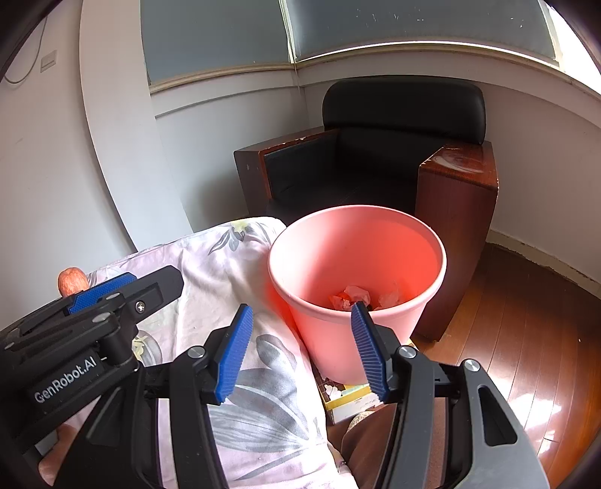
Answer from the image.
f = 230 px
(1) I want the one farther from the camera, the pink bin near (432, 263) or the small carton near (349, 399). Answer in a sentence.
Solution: When the pink bin near (432, 263) and the small carton near (349, 399) are compared by camera distance, the farther is the small carton.
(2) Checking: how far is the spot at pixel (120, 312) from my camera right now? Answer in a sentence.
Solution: Measured from the camera, the spot at pixel (120, 312) is 67 mm away.
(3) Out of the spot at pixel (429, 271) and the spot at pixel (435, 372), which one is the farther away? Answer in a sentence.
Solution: Checking the spot at pixel (429, 271) against the spot at pixel (435, 372), the farther from the camera turns out to be the spot at pixel (429, 271).
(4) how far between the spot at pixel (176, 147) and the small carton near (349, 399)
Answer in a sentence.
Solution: The 3D distance between the spot at pixel (176, 147) and the small carton near (349, 399) comes to 1240 mm.
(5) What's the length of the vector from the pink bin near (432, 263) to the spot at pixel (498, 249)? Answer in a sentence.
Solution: Measured point to point, the pink bin near (432, 263) and the spot at pixel (498, 249) are 1088 mm apart.
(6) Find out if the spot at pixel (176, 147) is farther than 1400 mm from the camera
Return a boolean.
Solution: False
